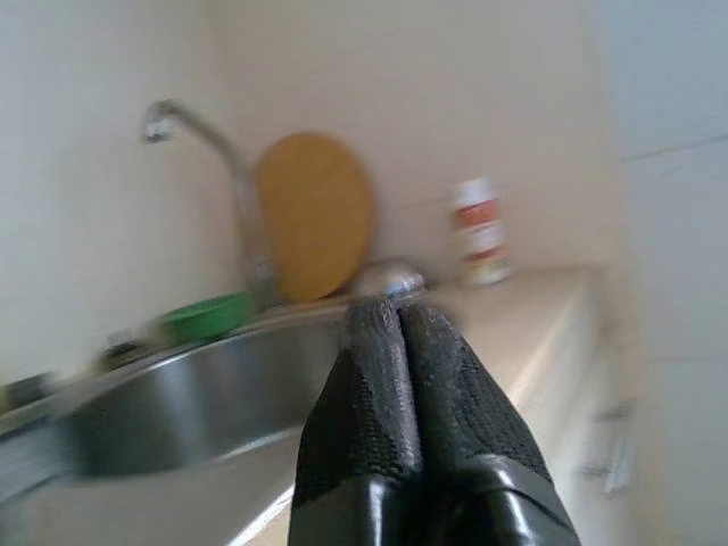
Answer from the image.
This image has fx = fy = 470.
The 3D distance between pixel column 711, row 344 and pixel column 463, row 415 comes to 23.3 inches.
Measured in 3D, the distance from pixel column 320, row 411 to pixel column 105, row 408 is 21.2 inches.
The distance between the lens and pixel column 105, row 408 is 20.2 inches.
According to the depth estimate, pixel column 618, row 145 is 21.1 inches from the camera.
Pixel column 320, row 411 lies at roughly 2.8 inches from the camera.
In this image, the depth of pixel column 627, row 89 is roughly 20.5 inches.
